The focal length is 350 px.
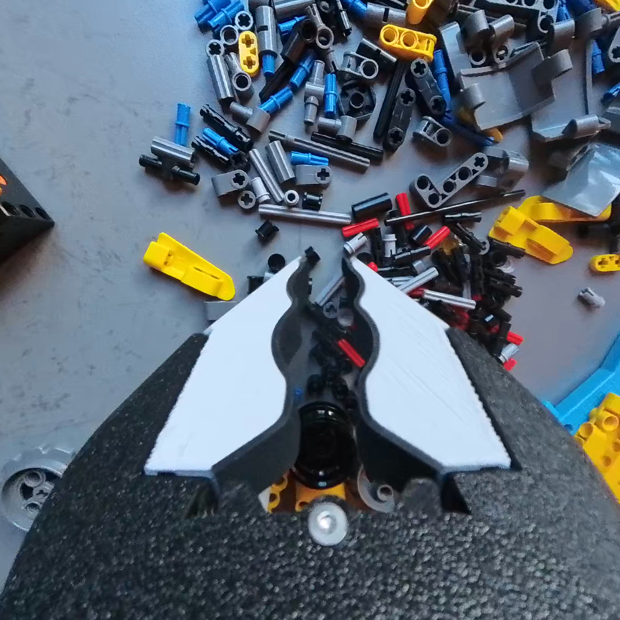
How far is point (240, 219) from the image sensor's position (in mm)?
154

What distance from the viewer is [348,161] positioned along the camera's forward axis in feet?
0.478

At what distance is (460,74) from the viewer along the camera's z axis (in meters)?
0.129

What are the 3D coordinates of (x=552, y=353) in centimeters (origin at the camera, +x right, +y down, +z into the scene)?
(11.7, 2.1, 16.2)

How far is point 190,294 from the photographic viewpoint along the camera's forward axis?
0.159 m

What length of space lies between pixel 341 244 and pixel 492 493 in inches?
4.53

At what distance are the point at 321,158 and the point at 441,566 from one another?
139mm

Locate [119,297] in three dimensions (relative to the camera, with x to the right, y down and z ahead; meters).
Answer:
(-0.082, -0.006, 0.159)

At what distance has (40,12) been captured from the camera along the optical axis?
14.1 centimetres

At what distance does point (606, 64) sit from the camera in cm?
13.7

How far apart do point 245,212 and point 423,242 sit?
78 mm

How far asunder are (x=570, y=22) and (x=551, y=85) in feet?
0.070

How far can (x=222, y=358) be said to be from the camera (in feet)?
0.291

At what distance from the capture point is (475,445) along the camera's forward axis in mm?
66

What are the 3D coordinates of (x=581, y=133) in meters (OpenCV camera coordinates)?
(0.104, -0.068, 0.126)

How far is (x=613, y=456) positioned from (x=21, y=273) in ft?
0.892

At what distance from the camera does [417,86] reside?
0.137 meters
